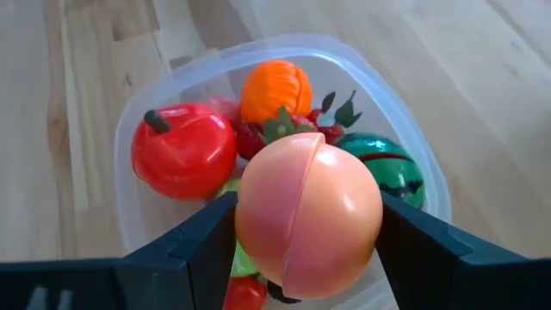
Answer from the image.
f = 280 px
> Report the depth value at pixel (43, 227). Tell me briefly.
Estimated at 0.19 m.
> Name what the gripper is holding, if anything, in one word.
Peach
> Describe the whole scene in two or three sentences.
A black two-fingered gripper holds a round, pinkish-orange toy fruit above a clear plastic container. Inside the container are other toy fruits, including shiny red, orange and striped green ones. The container sits on a light wooden surface.
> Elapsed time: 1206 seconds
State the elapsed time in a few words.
1206 seconds
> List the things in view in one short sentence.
A black gripper, a clear plastic container, several toy fruits and a wooden surface are in view.
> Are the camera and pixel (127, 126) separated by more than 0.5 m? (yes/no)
no
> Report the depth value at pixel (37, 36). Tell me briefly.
Close to 0.26 m.
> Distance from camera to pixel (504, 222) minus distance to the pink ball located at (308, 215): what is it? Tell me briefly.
Something like 0.11 m.
